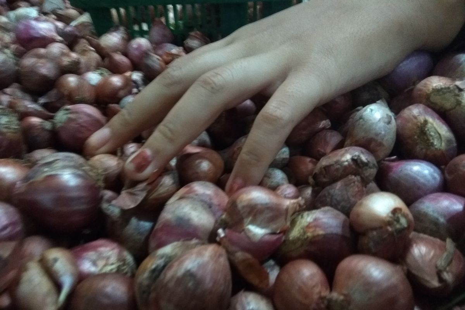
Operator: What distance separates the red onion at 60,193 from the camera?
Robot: Depth: 248mm.
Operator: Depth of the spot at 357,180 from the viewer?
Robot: Looks like 257mm.
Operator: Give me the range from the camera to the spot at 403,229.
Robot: Approximately 234mm.
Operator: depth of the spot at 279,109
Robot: Somewhere near 277mm.
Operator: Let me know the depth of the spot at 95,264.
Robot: Depth: 241mm.
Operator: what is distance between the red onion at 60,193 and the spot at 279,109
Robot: Around 105mm.
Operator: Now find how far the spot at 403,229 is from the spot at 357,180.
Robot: Just about 32mm.
